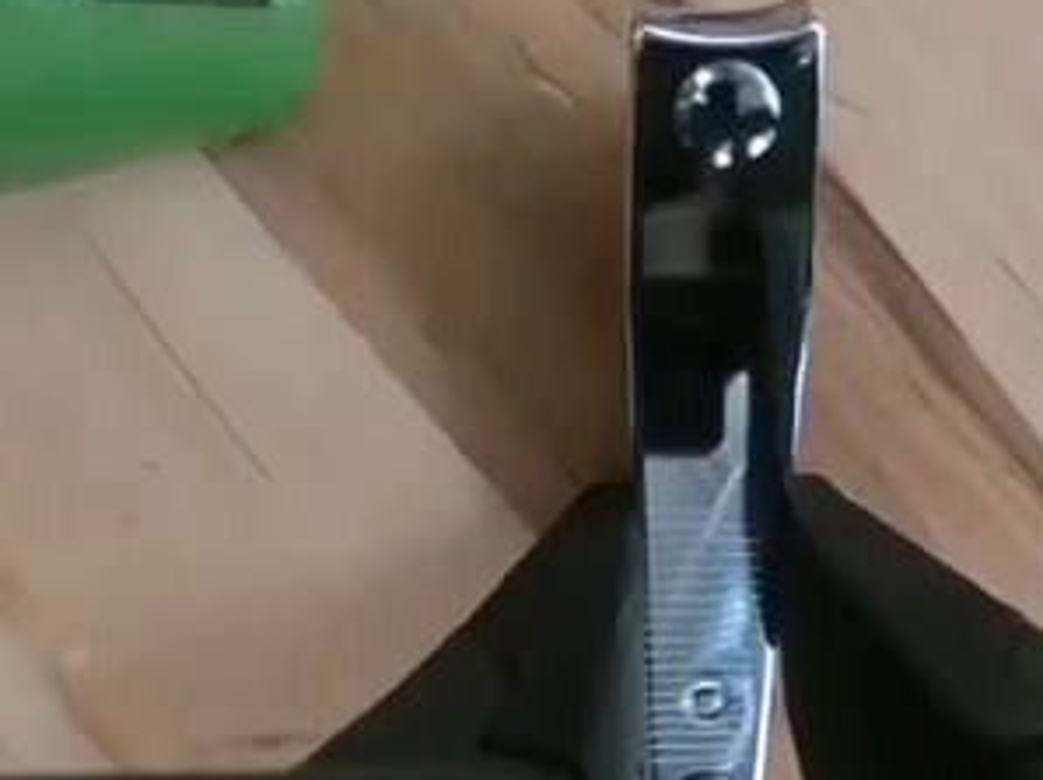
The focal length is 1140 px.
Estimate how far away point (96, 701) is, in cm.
10.2
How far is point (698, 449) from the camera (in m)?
0.090
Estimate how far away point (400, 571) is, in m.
0.098
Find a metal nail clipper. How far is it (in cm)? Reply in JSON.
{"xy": [722, 64], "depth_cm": 8.0}
